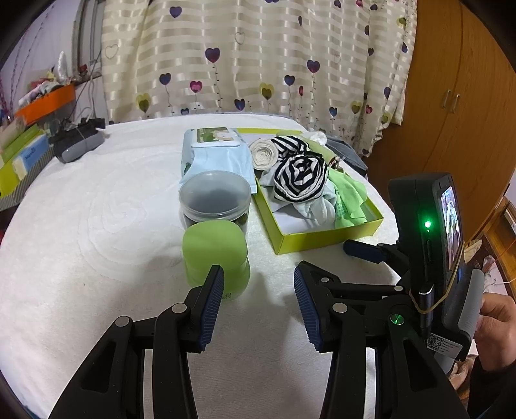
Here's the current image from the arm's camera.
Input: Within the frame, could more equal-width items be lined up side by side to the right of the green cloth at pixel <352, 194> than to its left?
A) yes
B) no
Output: B
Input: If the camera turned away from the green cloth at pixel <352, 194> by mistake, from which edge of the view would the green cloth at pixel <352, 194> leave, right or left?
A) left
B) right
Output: B
